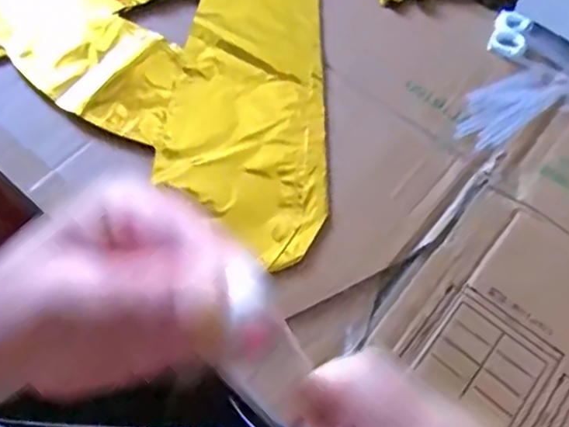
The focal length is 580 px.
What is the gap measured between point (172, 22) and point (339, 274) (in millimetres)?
260

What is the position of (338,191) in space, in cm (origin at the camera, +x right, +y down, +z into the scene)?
(3.7, -1.6, 43.4)

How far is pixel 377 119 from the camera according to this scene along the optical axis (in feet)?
1.564

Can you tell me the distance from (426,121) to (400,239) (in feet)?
0.372

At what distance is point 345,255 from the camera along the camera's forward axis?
41.2cm

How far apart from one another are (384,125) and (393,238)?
100 mm

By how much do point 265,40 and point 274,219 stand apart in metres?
0.172

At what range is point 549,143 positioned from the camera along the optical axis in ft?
1.621

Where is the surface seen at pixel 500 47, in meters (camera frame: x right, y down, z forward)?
(0.185, -0.144, 0.535)

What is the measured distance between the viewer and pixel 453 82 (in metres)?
0.510

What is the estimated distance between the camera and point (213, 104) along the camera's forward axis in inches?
17.84

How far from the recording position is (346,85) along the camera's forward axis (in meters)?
0.489

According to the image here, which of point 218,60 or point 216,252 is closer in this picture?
point 216,252

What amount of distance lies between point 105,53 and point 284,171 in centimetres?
18.2

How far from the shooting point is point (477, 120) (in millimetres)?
492

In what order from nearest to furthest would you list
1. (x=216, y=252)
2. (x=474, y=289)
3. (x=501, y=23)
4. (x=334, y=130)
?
(x=216, y=252) < (x=474, y=289) < (x=334, y=130) < (x=501, y=23)

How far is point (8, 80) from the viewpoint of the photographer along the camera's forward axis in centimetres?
45.8

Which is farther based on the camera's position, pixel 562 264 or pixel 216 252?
pixel 562 264

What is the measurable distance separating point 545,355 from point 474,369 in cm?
5.0

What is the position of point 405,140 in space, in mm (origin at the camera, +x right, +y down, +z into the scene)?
(93, -57, 471)

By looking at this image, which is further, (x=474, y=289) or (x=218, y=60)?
(x=218, y=60)

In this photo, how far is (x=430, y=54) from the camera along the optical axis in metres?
0.524

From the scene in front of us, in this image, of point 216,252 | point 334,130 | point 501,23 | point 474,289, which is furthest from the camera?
point 501,23
